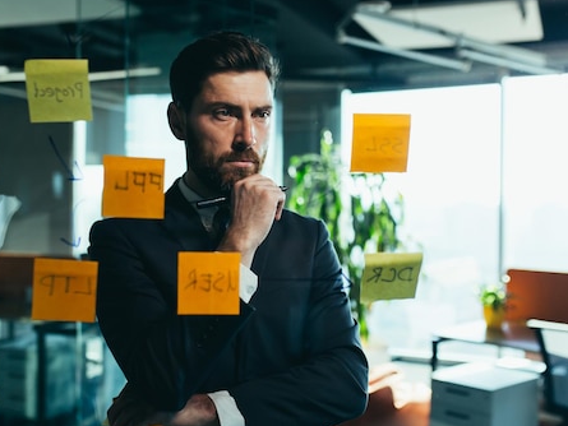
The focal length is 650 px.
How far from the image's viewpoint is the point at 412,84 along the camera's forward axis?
6.55ft

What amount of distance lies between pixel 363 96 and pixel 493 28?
259 centimetres

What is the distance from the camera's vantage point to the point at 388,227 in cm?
281

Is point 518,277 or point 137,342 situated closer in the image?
point 137,342

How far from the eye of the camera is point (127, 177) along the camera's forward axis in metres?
1.23

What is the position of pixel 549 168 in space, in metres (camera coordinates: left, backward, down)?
(-1.07, -2.66, -0.18)

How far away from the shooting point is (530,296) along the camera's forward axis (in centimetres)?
236

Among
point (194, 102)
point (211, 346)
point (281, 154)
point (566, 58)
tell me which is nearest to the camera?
point (211, 346)

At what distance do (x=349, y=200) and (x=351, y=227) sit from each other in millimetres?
155

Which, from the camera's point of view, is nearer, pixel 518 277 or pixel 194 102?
pixel 194 102

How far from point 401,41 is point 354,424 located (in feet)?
7.74

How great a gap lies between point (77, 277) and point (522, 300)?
1.71m

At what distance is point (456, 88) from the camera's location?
221 cm

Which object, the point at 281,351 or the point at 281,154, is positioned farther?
the point at 281,154

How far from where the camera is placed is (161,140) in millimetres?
2505

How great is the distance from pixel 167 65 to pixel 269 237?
70.6 inches

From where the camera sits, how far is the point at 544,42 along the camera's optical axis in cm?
261

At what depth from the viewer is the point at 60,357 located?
368cm

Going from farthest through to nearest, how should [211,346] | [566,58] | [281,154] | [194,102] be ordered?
[281,154], [566,58], [194,102], [211,346]

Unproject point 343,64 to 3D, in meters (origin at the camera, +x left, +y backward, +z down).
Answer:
(-0.26, -2.86, -0.65)

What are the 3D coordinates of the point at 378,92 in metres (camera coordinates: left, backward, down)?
(-0.27, -1.84, -0.34)

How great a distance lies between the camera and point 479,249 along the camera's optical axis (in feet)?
13.8

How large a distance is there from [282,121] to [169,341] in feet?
6.51
